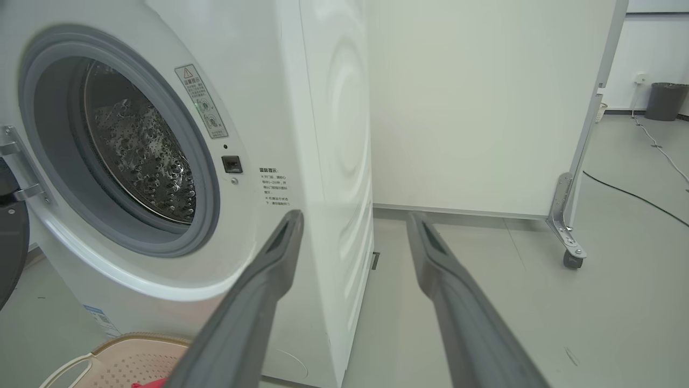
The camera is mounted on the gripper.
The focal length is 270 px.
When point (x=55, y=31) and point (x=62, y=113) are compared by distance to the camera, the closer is point (x=55, y=31).
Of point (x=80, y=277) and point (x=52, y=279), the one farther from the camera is point (x=52, y=279).
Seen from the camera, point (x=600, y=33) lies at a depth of 24 inches.
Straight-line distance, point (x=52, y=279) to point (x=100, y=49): 41 inches.
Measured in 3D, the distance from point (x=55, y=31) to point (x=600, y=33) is 41 inches.
